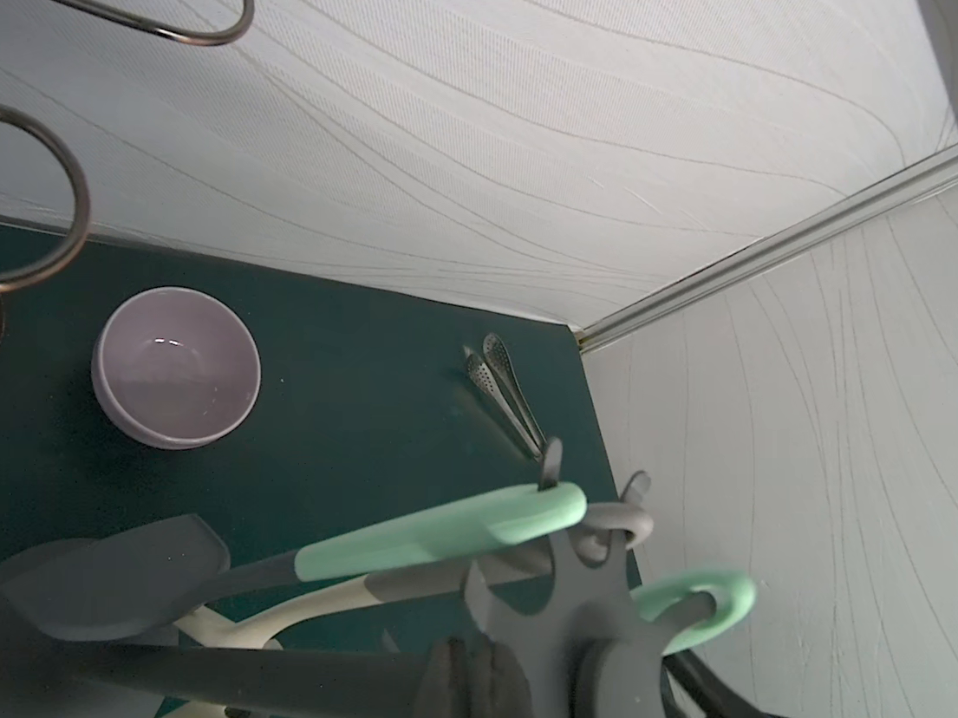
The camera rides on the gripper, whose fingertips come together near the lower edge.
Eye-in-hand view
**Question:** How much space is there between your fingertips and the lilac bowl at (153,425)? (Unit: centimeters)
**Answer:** About 42 cm.

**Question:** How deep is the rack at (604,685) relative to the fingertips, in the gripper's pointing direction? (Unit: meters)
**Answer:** Looks like 0.01 m.

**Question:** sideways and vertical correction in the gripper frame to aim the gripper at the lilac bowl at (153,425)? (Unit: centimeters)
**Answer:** Move the gripper 24 cm left and 16 cm down.

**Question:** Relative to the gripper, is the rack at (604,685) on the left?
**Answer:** no

